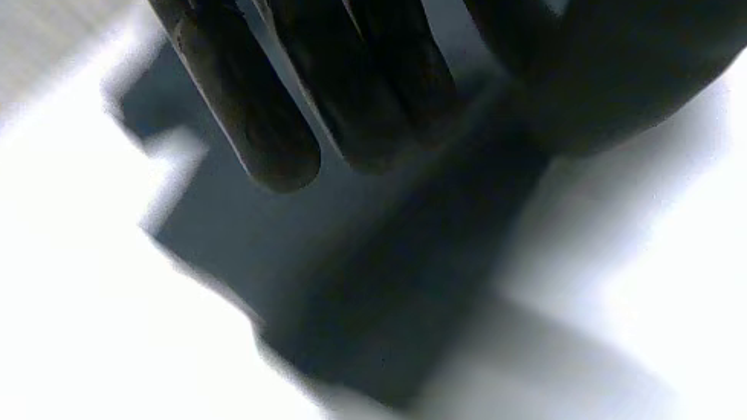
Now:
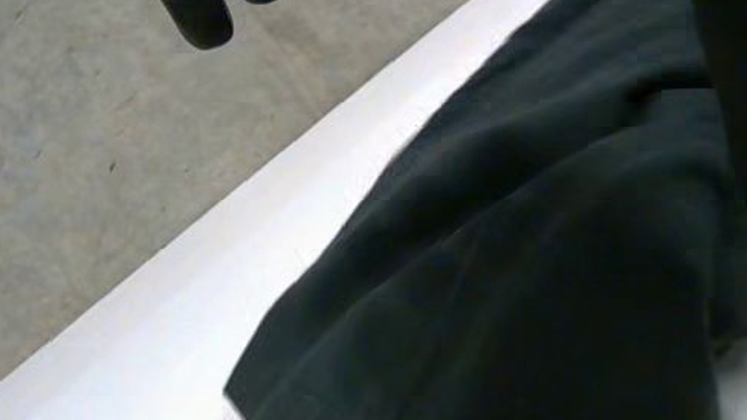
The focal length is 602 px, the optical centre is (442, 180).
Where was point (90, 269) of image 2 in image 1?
out of view
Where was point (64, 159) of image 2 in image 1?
out of view
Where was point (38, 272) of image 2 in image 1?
out of view
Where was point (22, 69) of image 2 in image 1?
out of view
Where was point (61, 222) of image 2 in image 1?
out of view
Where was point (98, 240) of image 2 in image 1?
out of view
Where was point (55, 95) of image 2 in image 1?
out of view
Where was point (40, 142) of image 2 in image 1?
out of view
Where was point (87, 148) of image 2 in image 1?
out of view
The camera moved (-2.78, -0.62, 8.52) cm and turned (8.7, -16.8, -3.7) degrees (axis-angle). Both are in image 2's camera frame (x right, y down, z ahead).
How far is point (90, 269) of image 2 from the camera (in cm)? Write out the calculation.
Match in image 1: out of view, so can't triangulate
Depth by eye ≈ 62.6 cm
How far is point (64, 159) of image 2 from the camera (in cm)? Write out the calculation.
Match in image 1: out of view, so can't triangulate
Depth by eye ≈ 59.9 cm
